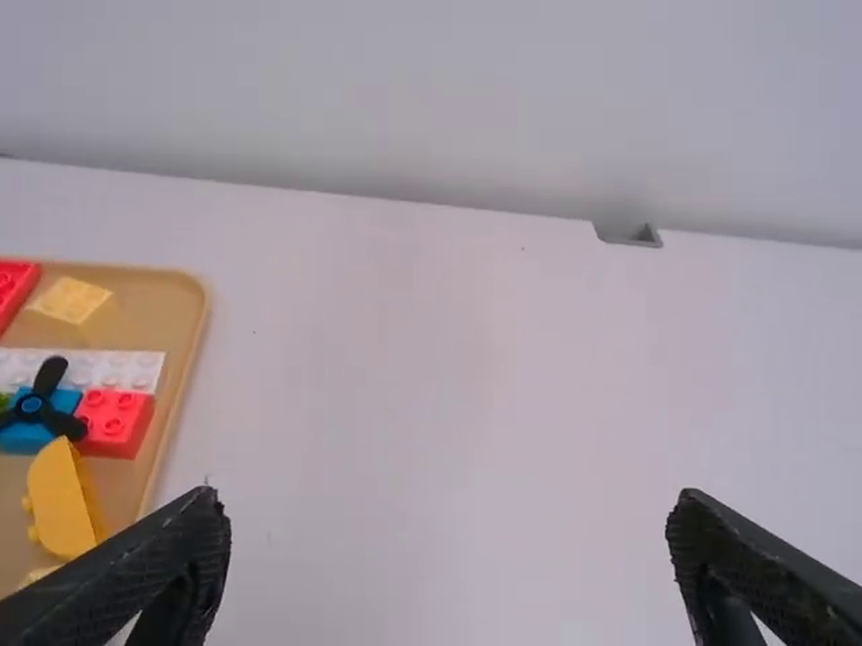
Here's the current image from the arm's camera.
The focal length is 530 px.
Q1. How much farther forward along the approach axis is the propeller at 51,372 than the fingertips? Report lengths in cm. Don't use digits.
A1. eighteen centimetres

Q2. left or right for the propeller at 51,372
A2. left

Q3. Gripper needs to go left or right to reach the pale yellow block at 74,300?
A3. left

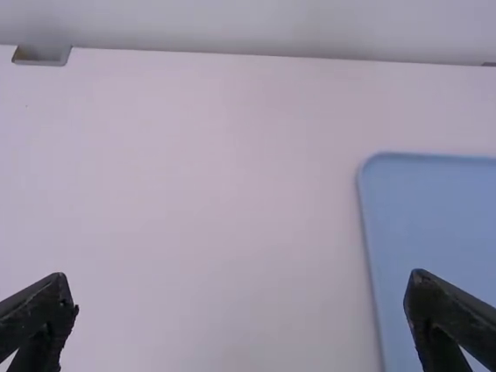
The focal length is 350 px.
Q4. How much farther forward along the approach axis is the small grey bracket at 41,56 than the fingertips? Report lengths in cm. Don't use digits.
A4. thirty-six centimetres

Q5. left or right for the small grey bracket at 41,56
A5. left

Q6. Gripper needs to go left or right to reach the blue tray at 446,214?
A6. right

